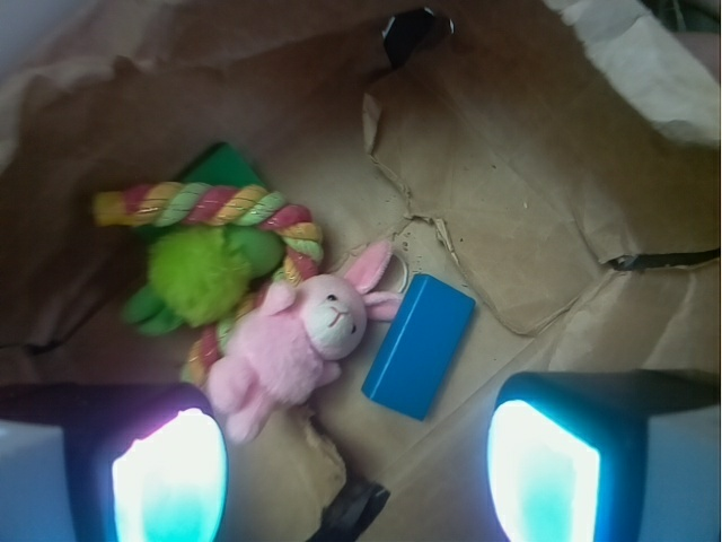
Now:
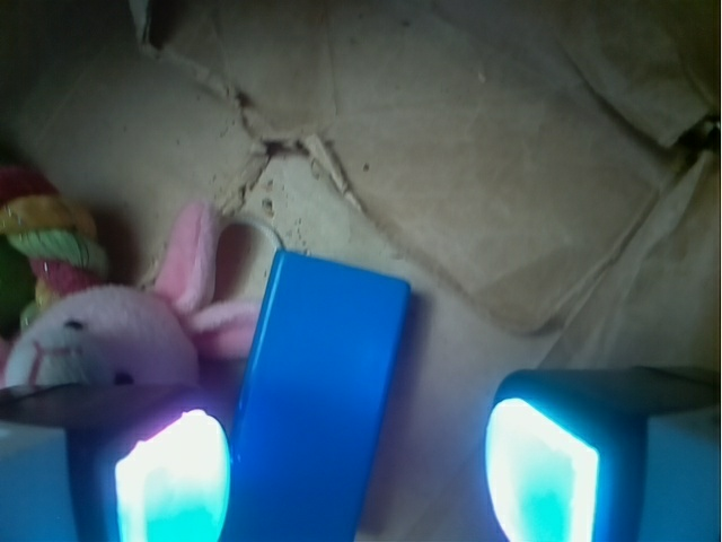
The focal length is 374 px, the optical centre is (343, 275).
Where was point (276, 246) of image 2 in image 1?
[406, 267]
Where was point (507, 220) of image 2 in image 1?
[522, 281]
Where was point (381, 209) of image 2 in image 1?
[465, 262]
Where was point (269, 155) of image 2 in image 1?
[411, 219]
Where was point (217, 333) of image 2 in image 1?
[376, 306]
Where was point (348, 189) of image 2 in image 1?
[453, 250]
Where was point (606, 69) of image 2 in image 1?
[585, 220]
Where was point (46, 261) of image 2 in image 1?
[302, 255]
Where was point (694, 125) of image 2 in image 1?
[616, 258]
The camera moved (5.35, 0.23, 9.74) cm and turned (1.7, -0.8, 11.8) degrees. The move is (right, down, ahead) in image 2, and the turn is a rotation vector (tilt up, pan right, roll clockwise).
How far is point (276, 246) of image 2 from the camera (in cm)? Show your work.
Match in image 1: (406, 267)
Lens distortion: small
With the camera's turn undone = (406, 267) rotated by (-1.7, 0.8, -11.8) degrees = (409, 265)
Disparity in x = 409 - 276 = 133 px
Pixels from centre = 409 - 343 = 66 px
Depth = (focal length * move right - pixels from centre * move ahead) / disparity = (374 * 5.35 - 66 * 9.74) / 133 = (2000.9 - 642.84) / 133 = 1358.06 / 133 = 10.2 cm
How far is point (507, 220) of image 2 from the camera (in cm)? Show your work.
Match in image 1: (522, 281)
Lens distortion: small
With the camera's turn undone = (522, 281) rotated by (-1.7, 0.8, -11.8) degrees = (527, 255)
Disparity in y = 255 - 220 = 35 px
Pixels from centre = 255 - 275 = -20 px
Depth = (focal length * move down - pixels from centre * move ahead) / disparity = (374 * 0.23 - (-20) * 9.74) / 35 = (86.02 - (-194.8)) / 35 = 280.82 / 35 = 8.0 cm
